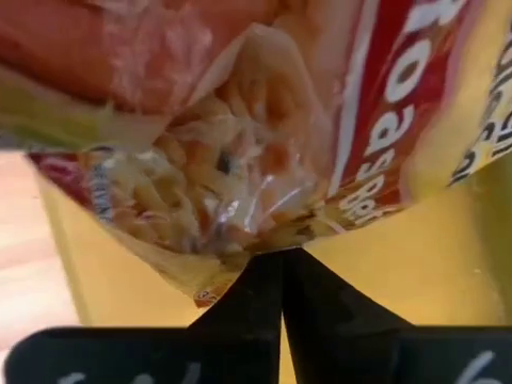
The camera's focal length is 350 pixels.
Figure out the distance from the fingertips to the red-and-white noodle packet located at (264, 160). About 4.8 cm
